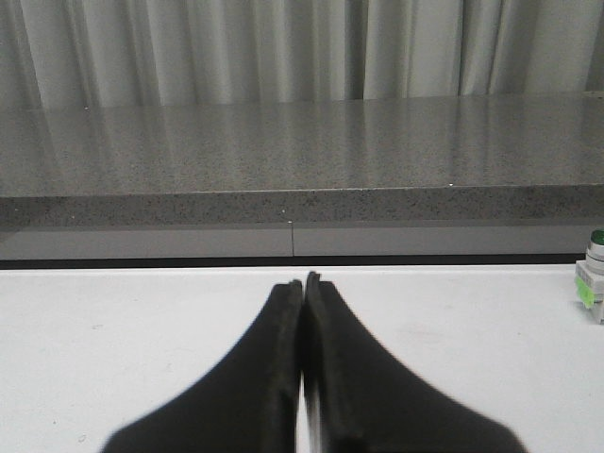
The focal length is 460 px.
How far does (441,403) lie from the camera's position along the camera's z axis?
6.7 centimetres

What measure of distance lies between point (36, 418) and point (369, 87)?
0.905 meters

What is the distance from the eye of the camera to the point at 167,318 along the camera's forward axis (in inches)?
18.30

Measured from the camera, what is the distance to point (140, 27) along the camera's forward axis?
1075 millimetres

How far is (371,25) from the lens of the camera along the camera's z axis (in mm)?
1012

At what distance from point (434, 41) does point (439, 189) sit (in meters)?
0.635

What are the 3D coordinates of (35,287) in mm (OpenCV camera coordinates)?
(-308, 94, 538)

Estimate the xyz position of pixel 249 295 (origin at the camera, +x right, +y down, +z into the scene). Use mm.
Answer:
(-57, 97, 495)

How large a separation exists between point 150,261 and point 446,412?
552 millimetres

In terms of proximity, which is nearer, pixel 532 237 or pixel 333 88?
pixel 532 237

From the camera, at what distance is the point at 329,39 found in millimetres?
1041

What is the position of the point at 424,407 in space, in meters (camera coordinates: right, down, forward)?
(0.017, 0.029, 0.066)

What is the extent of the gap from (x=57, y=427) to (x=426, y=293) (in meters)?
0.347

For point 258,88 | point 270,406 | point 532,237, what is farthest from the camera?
point 258,88

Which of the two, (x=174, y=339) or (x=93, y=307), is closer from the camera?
(x=174, y=339)

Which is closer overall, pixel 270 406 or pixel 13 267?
pixel 270 406

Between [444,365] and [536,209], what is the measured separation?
0.215 m

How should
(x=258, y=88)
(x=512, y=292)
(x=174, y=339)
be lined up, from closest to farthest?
(x=174, y=339) < (x=512, y=292) < (x=258, y=88)

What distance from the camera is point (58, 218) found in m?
0.546

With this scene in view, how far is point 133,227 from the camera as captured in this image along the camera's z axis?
1.809 ft

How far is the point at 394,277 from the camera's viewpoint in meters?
0.514

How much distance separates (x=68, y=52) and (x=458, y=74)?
0.911 metres

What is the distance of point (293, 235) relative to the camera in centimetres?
54.3
